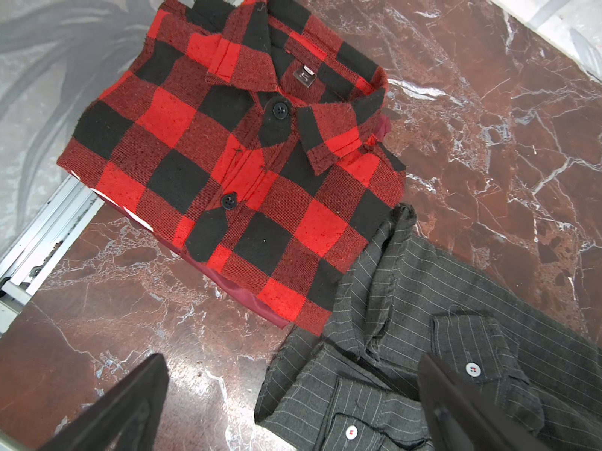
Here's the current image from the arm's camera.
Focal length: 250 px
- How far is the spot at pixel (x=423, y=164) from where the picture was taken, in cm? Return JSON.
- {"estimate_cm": 31.7}
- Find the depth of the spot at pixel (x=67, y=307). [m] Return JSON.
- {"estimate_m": 0.236}
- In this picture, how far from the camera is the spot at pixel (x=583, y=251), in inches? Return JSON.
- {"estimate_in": 13.2}
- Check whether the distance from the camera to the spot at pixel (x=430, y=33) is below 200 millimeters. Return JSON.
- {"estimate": false}
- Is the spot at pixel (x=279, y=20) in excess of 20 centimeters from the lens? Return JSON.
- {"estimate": true}
